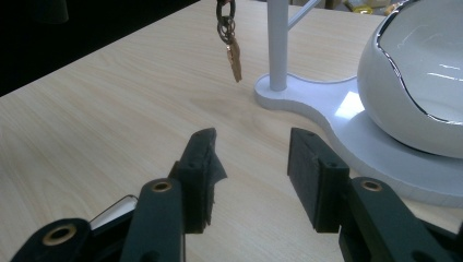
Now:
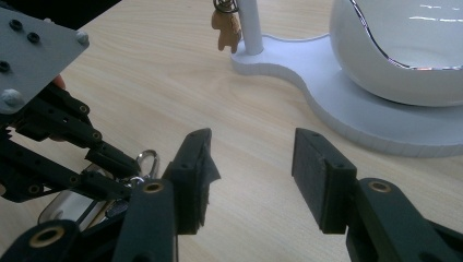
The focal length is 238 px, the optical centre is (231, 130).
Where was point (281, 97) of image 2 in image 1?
hidden
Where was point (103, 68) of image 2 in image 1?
[125, 87]
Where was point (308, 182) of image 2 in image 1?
on the gripper
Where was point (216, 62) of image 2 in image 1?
[240, 94]
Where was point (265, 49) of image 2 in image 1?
[288, 87]
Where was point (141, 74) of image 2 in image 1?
[164, 97]
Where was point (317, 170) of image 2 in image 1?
on the gripper
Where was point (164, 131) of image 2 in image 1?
hidden
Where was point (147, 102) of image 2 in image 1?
[169, 124]
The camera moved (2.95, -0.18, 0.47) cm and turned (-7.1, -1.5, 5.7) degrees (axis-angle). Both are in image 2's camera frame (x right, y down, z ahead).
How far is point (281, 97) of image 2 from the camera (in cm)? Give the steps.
In image 1: hidden, so can't triangulate
Depth ≈ 23.9 cm
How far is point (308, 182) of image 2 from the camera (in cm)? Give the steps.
In image 1: it moves with the camera, so can't triangulate
Depth ≈ 8.6 cm
